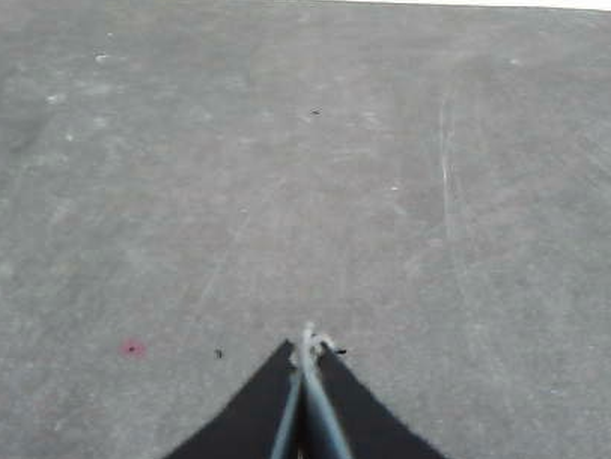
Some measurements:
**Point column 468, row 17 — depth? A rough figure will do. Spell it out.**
Seven hundred seventeen millimetres.

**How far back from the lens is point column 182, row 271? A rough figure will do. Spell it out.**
Three hundred thirty-six millimetres.

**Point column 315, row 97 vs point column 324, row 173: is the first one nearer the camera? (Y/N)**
N.

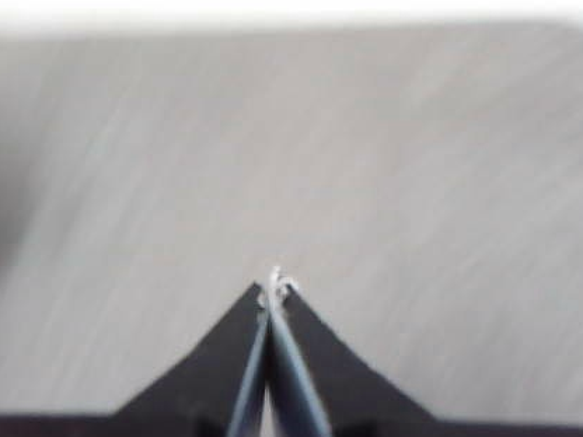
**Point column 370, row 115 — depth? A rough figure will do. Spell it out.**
Six hundred four millimetres.

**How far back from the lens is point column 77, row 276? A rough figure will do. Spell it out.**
Four hundred thirty-nine millimetres.

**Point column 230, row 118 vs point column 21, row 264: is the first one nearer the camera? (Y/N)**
N.

